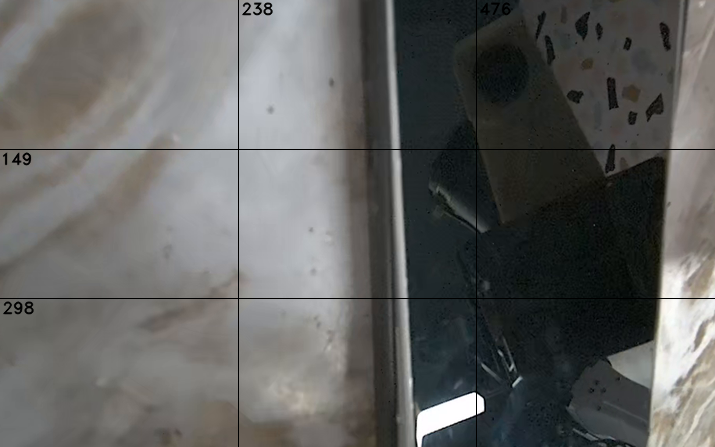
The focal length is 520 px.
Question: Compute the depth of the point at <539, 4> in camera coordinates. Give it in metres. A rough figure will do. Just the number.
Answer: 0.10

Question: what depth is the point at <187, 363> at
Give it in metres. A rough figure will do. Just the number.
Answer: 0.10

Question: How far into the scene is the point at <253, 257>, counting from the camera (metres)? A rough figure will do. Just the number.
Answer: 0.10

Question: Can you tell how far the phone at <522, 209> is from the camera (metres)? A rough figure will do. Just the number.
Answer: 0.11

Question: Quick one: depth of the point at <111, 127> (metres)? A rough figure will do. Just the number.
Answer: 0.09

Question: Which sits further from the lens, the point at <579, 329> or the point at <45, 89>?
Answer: point at <579, 329>

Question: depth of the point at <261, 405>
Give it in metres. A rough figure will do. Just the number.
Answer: 0.10

